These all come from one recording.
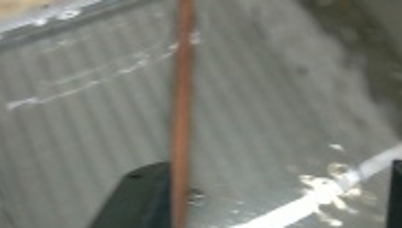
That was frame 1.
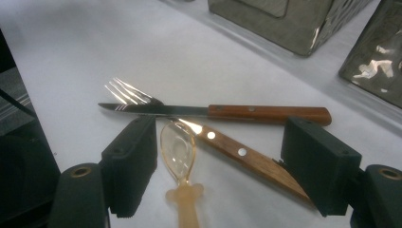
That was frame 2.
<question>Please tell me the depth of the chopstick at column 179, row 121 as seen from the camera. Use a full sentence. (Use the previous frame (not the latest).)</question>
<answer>Relative to the camera, the chopstick at column 179, row 121 sits at a depth of 9.2 inches.</answer>
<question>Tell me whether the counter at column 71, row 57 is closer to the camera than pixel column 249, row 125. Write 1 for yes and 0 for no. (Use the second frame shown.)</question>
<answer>0</answer>
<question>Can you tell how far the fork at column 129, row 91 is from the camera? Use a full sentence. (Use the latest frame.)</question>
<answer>The fork at column 129, row 91 sits 8.5 inches from the camera.</answer>
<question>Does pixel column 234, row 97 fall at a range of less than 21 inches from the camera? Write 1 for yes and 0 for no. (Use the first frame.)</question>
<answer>1</answer>
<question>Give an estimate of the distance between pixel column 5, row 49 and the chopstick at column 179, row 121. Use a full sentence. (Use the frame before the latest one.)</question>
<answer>Pixel column 5, row 49 and the chopstick at column 179, row 121 are 3.9 inches apart.</answer>
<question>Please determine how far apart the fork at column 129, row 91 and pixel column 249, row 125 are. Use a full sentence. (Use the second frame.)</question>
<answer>The real-world distance between the fork at column 129, row 91 and pixel column 249, row 125 is approximately 5.0 inches.</answer>
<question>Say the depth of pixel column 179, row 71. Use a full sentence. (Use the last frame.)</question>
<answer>The distance from the camera to pixel column 179, row 71 is 8.8 inches.</answer>
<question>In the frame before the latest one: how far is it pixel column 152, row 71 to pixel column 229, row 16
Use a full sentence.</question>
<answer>The Euclidean distance from pixel column 152, row 71 to pixel column 229, row 16 measures 2.2 inches.</answer>
